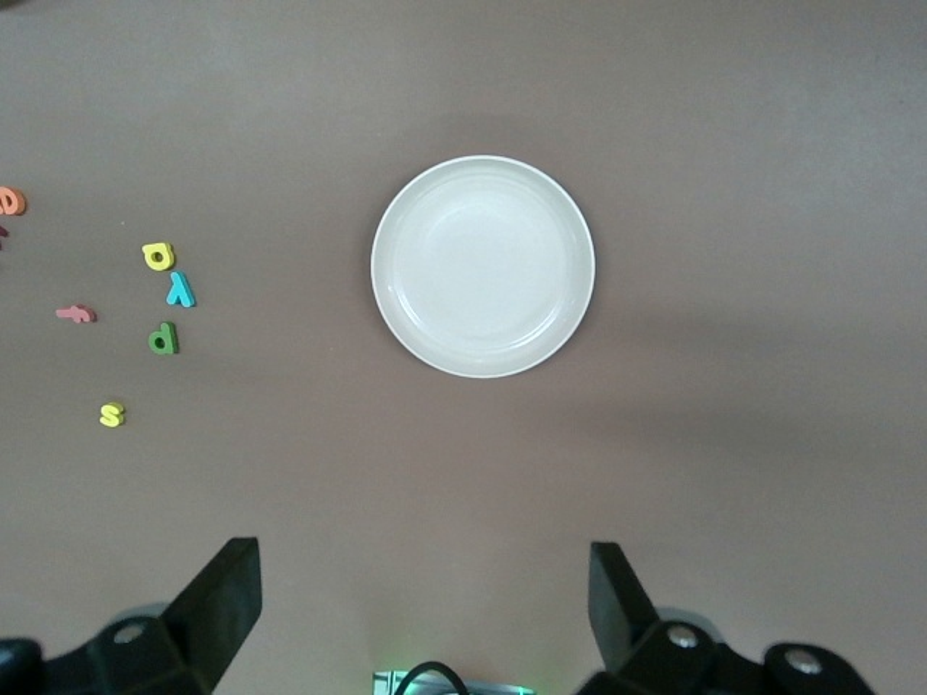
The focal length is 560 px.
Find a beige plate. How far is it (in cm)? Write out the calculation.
Pixel: (484, 267)
Edge pixels: (371, 267), (596, 267)
Span in pixels = 596 − 371 = 225 px
Real span ≈ 20.0 cm
Depth = focal length × real span / span in pixels = 560 × 20.0 / 225 = 49.8 cm
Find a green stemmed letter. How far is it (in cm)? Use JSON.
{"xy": [162, 339], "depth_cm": 55.3}
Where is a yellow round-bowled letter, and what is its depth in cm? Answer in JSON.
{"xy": [160, 257], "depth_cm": 53.7}
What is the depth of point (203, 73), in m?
0.485
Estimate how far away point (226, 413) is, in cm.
58.4
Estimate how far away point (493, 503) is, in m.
0.599
